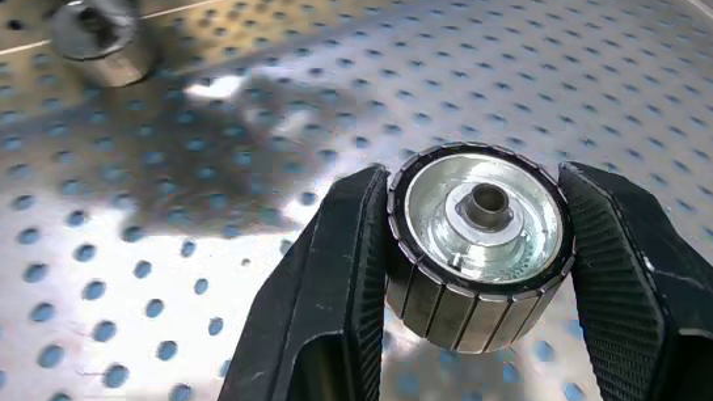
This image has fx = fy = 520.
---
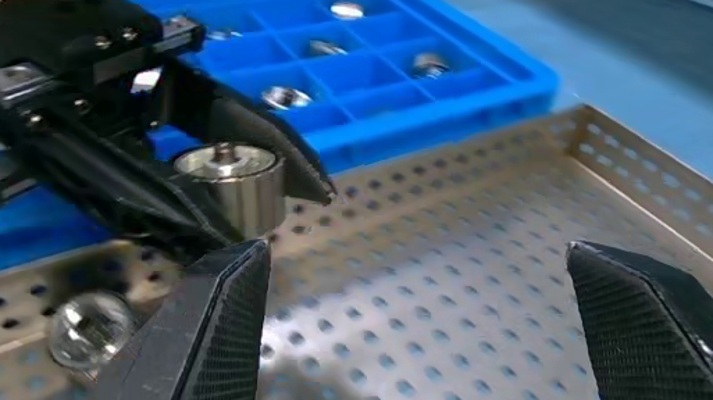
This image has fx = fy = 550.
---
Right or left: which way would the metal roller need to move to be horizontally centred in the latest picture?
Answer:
right
